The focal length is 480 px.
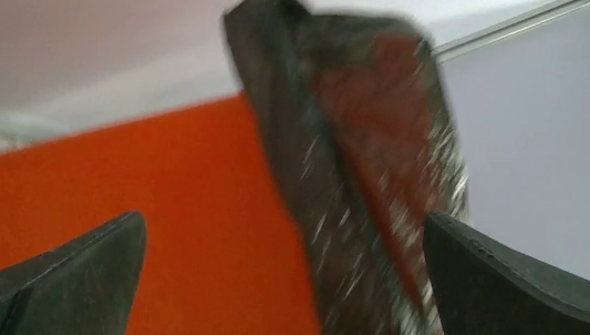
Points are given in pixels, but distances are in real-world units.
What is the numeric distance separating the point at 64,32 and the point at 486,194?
0.80 meters

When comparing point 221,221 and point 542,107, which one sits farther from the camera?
point 542,107

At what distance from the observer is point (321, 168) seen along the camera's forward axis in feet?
0.77

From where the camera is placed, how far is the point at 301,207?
236mm

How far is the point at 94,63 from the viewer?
1.743ft

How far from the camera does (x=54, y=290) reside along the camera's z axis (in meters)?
0.09

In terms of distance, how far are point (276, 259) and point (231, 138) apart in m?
0.07

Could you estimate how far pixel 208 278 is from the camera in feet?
0.84

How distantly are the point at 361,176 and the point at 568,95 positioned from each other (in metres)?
0.88

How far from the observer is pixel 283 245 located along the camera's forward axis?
9.81 inches

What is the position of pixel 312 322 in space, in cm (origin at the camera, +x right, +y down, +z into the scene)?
(0.8, 7.6, 23.9)

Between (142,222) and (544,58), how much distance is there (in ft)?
3.31

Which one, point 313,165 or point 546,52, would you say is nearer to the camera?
point 313,165

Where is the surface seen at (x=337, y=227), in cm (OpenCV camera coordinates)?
(2.0, 2.8, 22.9)

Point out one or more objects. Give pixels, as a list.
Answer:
- bin wall (154, 251)

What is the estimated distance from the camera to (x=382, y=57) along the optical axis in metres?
0.26

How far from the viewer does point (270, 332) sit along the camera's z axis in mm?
243

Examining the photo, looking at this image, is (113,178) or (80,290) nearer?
(80,290)
